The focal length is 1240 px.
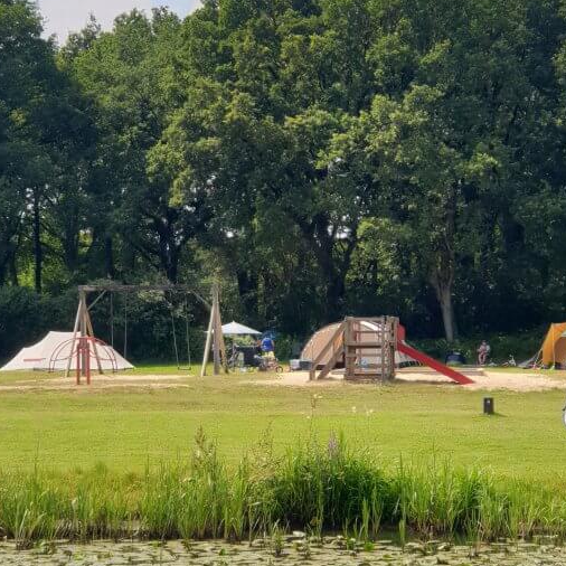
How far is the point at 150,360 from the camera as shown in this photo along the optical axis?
6217cm

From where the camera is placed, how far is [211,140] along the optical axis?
6065 centimetres

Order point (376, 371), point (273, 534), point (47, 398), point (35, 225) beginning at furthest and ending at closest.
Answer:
point (35, 225), point (376, 371), point (47, 398), point (273, 534)

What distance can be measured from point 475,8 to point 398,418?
38310 millimetres

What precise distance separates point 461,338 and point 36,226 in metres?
24.7

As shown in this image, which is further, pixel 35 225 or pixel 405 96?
pixel 35 225

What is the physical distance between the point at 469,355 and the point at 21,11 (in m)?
30.1

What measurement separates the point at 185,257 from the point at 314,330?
11931mm

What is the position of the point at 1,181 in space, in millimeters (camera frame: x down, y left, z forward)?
(-5034, 13989, 61517)

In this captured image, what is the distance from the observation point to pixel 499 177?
59.8 metres

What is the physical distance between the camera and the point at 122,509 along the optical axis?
14775 millimetres

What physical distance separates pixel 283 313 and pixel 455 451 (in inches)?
1813

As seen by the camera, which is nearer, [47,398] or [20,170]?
[47,398]

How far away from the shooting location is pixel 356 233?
6159cm

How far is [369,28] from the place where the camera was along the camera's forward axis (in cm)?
6222

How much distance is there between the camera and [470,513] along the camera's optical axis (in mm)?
14693

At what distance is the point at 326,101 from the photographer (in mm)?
62558

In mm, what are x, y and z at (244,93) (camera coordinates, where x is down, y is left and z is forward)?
(-9466, 1927, 61764)

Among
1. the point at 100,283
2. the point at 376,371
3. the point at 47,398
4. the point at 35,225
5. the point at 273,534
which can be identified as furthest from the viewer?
the point at 35,225

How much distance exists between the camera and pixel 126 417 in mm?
26953

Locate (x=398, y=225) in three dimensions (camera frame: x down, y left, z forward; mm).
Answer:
(-2673, -5371, 57464)

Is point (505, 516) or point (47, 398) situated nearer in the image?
point (505, 516)

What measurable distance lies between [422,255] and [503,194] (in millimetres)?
4893
